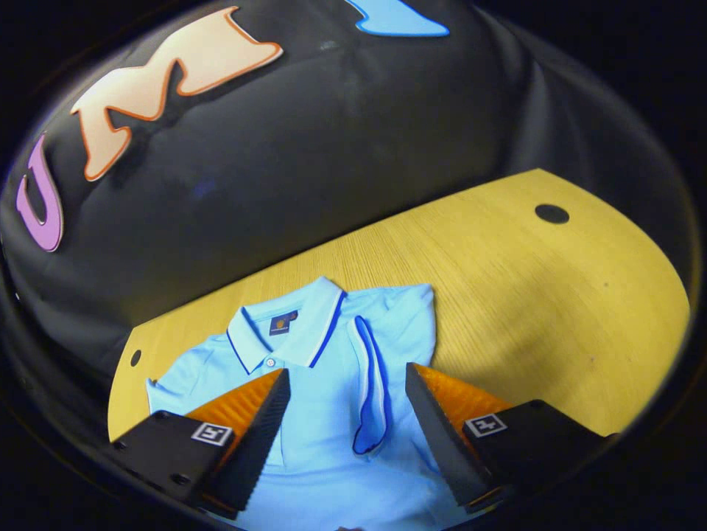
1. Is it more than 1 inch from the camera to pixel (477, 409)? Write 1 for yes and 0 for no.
1
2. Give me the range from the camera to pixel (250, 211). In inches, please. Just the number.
12.1
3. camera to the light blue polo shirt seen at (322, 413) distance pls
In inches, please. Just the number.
6.3
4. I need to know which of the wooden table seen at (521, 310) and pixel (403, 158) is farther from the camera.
pixel (403, 158)
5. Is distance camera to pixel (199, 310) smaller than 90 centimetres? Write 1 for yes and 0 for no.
1
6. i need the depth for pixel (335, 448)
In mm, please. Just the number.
131
